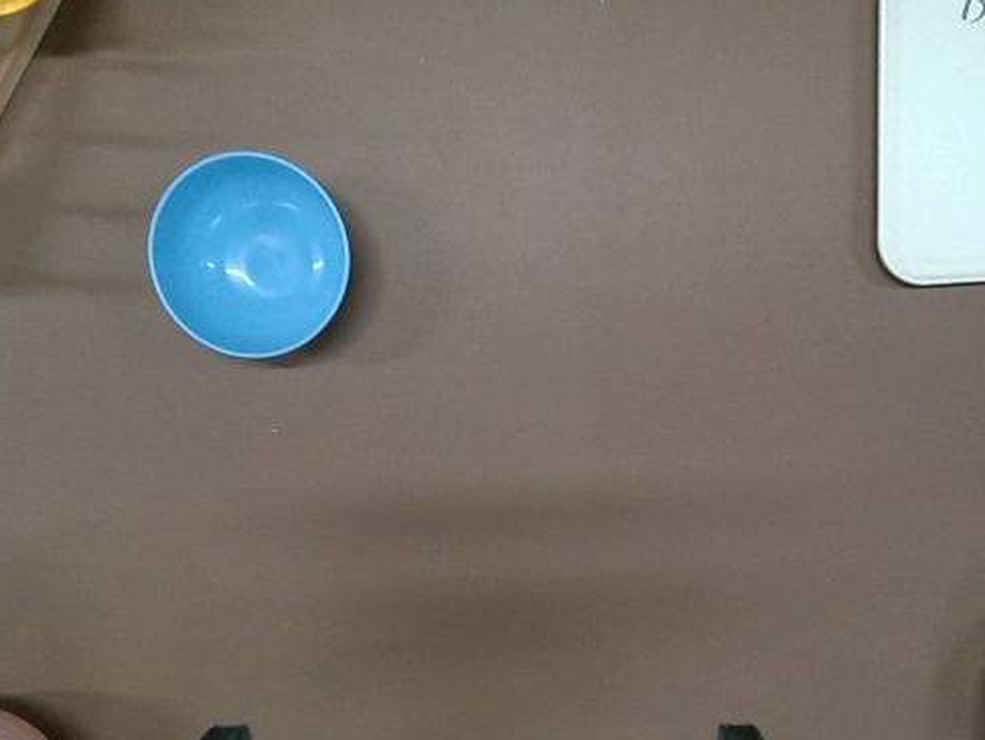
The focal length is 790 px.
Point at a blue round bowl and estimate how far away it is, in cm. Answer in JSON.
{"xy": [250, 252], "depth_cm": 56.1}
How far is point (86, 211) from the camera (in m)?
0.565
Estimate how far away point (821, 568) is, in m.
0.604
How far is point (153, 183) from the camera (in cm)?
56.2
